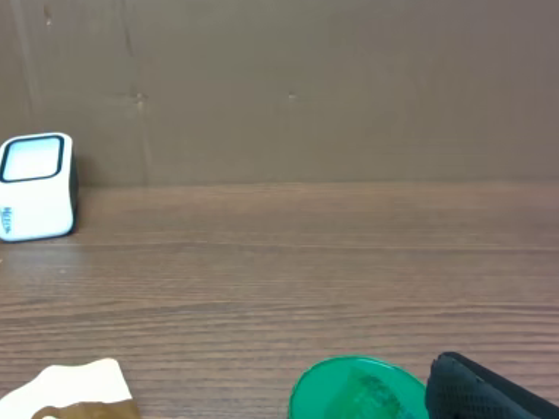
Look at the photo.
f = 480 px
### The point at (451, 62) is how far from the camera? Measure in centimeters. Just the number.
56.2

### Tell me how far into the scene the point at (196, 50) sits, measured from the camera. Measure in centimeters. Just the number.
55.1

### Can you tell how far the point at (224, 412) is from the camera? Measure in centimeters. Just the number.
30.6

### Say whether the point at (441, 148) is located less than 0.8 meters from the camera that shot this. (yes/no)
Yes

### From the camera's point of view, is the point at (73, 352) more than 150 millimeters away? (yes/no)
Yes

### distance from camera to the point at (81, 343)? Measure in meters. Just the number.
0.357

